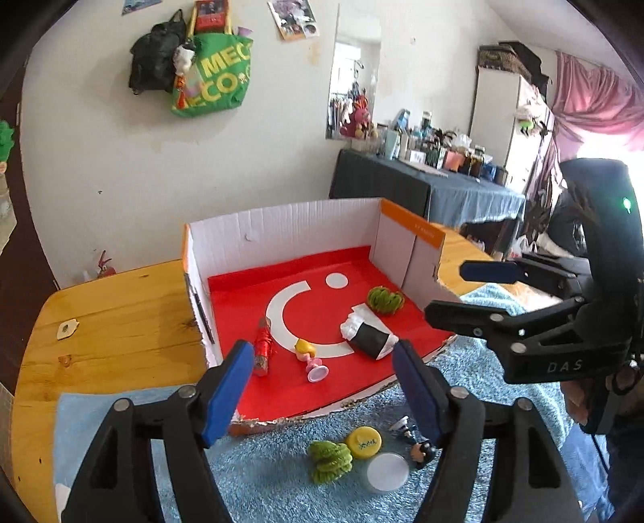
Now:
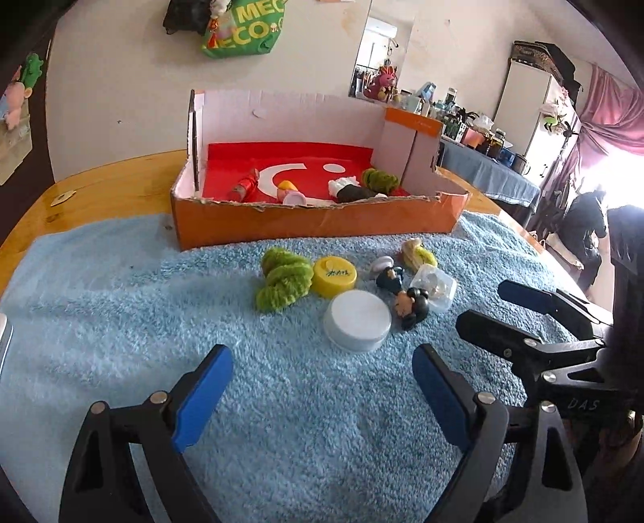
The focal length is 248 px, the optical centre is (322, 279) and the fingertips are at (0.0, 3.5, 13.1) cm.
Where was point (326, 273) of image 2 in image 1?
[358, 446]
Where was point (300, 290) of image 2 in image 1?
[343, 468]
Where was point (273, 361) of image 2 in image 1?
[335, 514]
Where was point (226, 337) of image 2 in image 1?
[299, 505]
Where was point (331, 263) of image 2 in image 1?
[361, 436]
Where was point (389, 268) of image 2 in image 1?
[406, 431]
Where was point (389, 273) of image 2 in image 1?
[406, 434]
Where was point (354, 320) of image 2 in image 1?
[384, 481]
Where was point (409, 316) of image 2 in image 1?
[422, 463]
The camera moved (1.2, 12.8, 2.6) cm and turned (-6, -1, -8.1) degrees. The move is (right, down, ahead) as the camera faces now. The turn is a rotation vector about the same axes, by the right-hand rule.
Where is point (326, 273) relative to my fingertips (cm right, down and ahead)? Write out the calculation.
Match in image 1: (358, 446)
Lens distortion: too large to triangulate
Estimated depth ≈ 15.7 cm
Right of the camera = (x - centre x) · depth / focal length = (326 - 322) · 15.7 / 248 = 0.3 cm
Down from the camera = (y - centre y) · depth / focal length = (273 - 279) · 15.7 / 248 = -0.4 cm
From the fingertips = (right, down, depth) - fingertips = (0.3, -0.4, 15.7) - (0.0, 3.5, 13.1) = (0.3, -3.9, 2.6) cm
Between the fingers? no
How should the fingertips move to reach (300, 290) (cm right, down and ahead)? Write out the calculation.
Match in image 1: (343, 468)
Lens distortion: too large to triangulate
Estimated depth ≈ 13.8 cm
Right of the camera = (x - centre x) · depth / focal length = (300 - 322) · 13.8 / 248 = -1.2 cm
Down from the camera = (y - centre y) · depth / focal length = (290 - 279) · 13.8 / 248 = 0.6 cm
From the fingertips = (right, down, depth) - fingertips = (-1.2, 0.6, 13.8) - (0.0, 3.5, 13.1) = (-1.2, -2.9, 0.7) cm
Between the fingers? no
